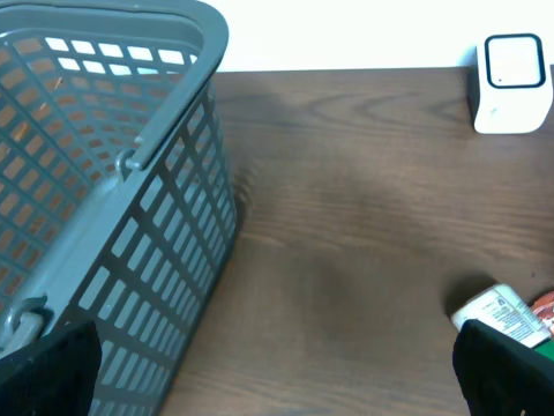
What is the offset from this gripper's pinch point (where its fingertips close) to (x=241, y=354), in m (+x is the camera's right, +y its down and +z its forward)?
(-0.038, 0.131, 0.326)

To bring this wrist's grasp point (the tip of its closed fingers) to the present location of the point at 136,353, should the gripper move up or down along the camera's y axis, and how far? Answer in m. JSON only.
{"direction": "down", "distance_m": 0.084}

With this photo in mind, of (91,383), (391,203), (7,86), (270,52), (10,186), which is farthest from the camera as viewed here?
(270,52)

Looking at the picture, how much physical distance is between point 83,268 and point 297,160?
0.400 meters

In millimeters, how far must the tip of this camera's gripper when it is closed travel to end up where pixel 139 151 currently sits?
164

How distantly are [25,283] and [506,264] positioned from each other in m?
0.588

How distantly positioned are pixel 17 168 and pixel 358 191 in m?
0.431

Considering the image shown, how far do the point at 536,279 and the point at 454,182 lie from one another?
0.496ft

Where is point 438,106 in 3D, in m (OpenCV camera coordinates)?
(0.248, -0.156, 0.577)

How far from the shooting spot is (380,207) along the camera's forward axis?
1.629 feet

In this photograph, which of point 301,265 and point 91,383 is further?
point 301,265

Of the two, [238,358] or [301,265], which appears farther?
[301,265]

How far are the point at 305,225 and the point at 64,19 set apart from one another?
1.131ft

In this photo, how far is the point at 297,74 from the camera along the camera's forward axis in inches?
26.14

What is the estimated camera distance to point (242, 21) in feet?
2.002

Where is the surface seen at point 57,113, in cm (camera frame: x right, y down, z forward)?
(-26.3, -11.2, 44.3)

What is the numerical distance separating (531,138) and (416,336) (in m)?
0.335

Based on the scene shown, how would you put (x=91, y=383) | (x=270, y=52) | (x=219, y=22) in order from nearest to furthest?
(x=91, y=383)
(x=219, y=22)
(x=270, y=52)

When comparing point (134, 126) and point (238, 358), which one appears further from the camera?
point (134, 126)

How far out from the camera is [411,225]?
1.565ft

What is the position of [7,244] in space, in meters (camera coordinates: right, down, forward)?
(-0.328, 0.044, 0.449)

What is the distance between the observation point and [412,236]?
469mm

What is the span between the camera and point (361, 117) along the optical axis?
0.588m

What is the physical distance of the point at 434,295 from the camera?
1.400ft

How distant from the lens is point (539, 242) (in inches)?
17.38

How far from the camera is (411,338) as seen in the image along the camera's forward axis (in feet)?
1.330

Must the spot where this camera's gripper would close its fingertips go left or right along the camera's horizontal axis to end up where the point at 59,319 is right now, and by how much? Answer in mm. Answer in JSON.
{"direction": "left", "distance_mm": 106}
